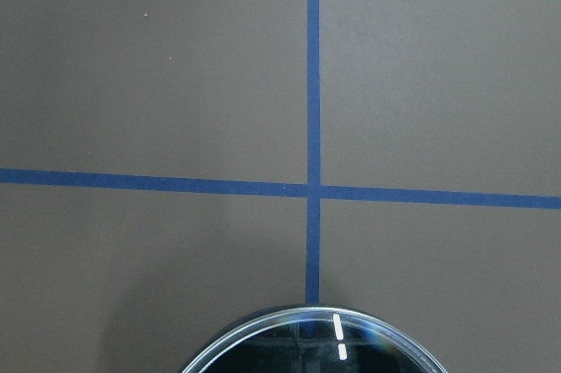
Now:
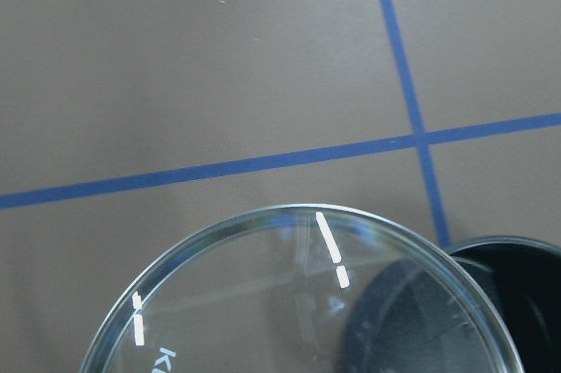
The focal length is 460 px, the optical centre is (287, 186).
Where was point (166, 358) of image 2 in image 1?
out of view
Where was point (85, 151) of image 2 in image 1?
out of view
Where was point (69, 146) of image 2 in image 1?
out of view
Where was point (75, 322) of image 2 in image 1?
out of view
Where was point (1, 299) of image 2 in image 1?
out of view
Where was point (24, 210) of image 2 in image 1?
out of view
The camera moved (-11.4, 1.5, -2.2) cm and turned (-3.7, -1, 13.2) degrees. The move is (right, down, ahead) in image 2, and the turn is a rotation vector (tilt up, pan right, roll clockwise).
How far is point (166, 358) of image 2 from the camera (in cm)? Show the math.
Same point in image 1: out of view, so can't triangulate
Estimated depth ≈ 20.8 cm
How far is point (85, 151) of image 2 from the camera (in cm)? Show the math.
Same point in image 1: out of view, so can't triangulate
Estimated depth ≈ 34.0 cm
